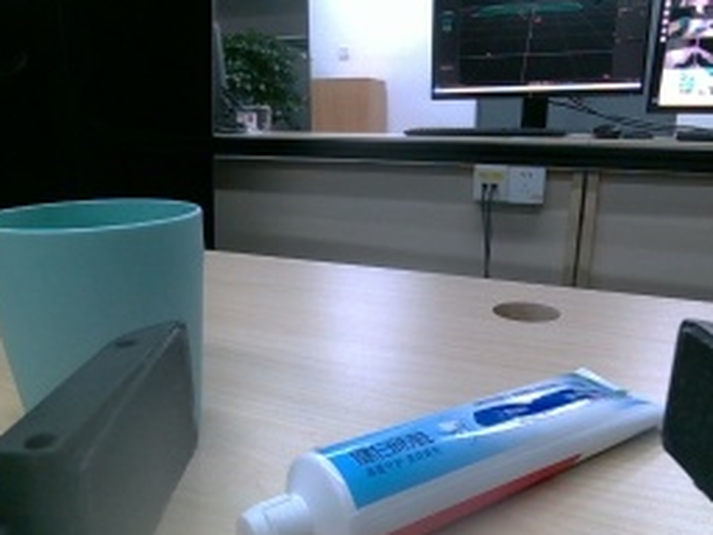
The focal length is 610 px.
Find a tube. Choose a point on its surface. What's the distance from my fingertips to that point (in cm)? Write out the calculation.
Where the fingertips would meet: at (425, 349), depth: about 11.2 cm
Tube: at (385, 486), depth: about 18.5 cm
Ahead = object depth - fingertip depth = 18.5 - 11.2 = 7.3 cm
Right of the fingertips: about -0.6 cm
Down from the fingertips: about 4.6 cm
Total distance = sqrt(ahead^2 + right^2 + down^2) = sqrt(7.3^2 + (-0.6)^2 + 4.6^2) = 8.6 cm
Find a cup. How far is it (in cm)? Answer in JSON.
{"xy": [90, 266], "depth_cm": 21.0}
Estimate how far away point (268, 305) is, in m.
0.468
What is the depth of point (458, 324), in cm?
42.1
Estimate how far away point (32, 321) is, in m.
0.216
